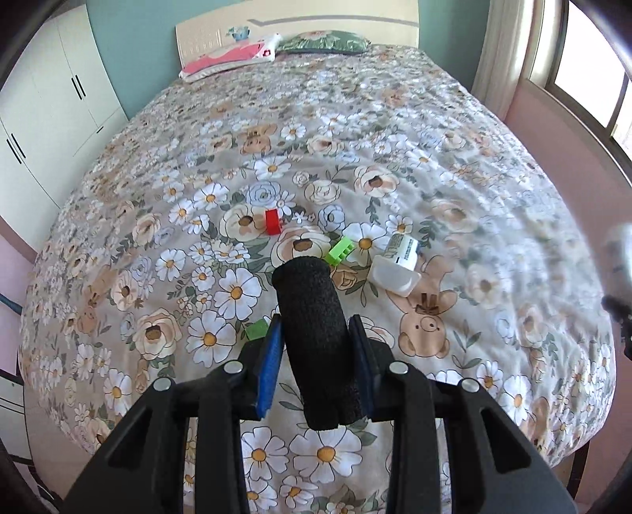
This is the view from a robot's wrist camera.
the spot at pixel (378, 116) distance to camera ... 22.4 inches
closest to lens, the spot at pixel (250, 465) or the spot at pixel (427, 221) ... the spot at pixel (250, 465)
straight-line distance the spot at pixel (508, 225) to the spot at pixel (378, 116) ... 17.4 inches
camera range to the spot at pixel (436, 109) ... 23.7 inches
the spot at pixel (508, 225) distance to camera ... 14.1 inches
